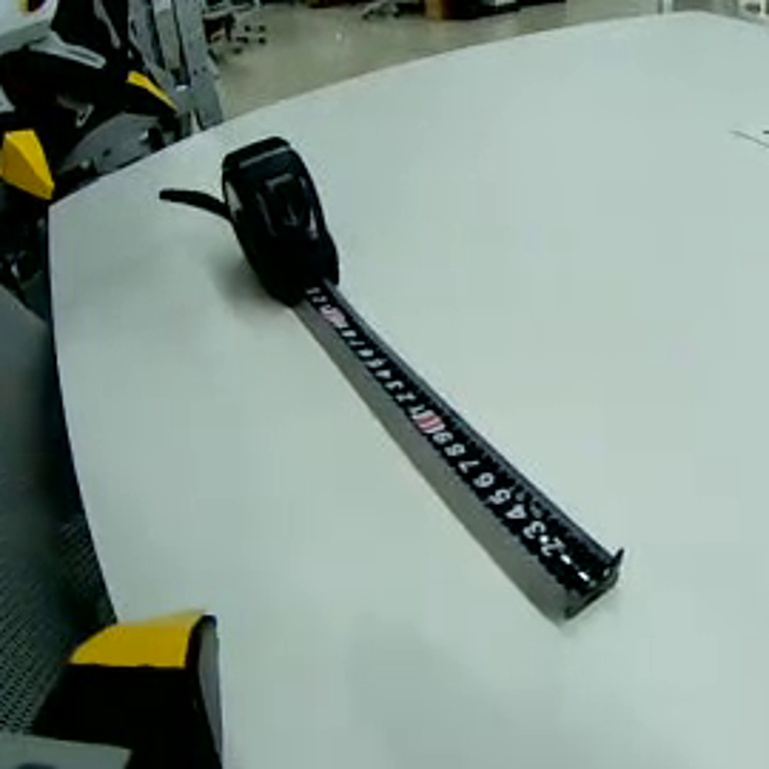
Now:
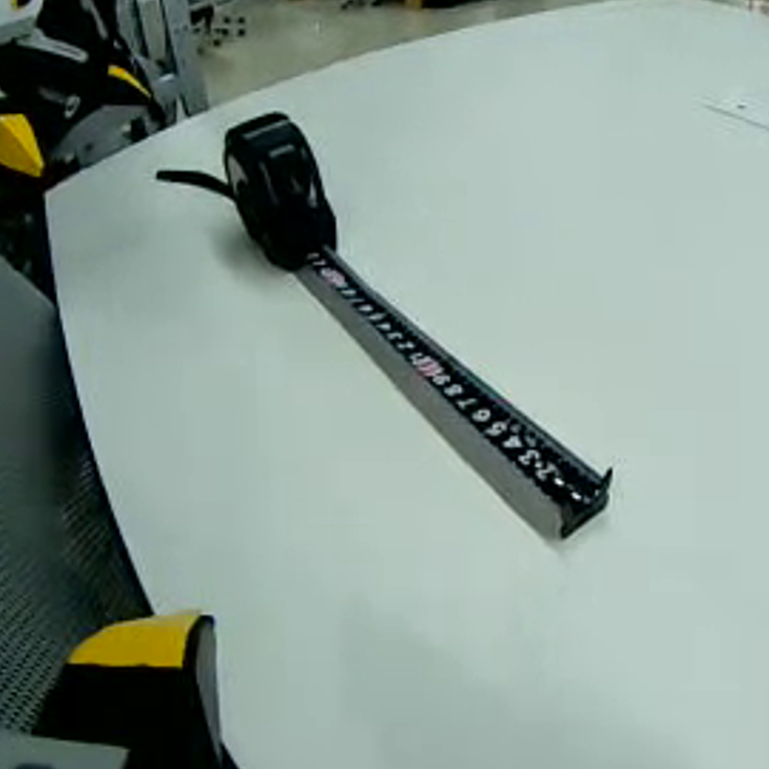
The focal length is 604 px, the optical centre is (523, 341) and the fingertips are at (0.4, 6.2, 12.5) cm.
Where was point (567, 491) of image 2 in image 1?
[574, 571]
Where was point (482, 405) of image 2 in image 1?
[486, 469]
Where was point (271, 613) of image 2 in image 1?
[272, 645]
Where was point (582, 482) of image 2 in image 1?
[591, 561]
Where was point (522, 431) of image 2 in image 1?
[527, 500]
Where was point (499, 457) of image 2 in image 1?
[502, 528]
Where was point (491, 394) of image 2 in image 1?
[495, 457]
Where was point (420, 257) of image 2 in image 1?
[424, 281]
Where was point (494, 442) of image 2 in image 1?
[496, 512]
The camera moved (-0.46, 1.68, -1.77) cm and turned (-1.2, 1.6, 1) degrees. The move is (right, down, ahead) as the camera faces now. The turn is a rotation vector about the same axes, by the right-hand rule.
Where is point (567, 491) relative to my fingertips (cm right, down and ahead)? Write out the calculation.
Same point in image 1: (574, 571)
Lens distortion: too large to triangulate
Estimated depth ≈ 21.8 cm
Right of the camera ≈ 1.6 cm
Down from the camera ≈ 5.6 cm
From the fingertips = (right, down, depth) - fingertips = (1.6, 5.6, 21.8) - (0.4, 6.2, 12.5) = (1.2, -0.6, 9.3) cm
Between the fingers? no
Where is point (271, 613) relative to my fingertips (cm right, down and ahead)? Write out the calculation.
Same point in image 1: (272, 645)
Lens distortion: too large to triangulate
Estimated depth ≈ 19.1 cm
Right of the camera ≈ -9.2 cm
Down from the camera ≈ 10.0 cm
From the fingertips = (right, down, depth) - fingertips = (-9.2, 10.0, 19.1) - (0.4, 6.2, 12.5) = (-9.6, 3.8, 6.6) cm
Between the fingers? no
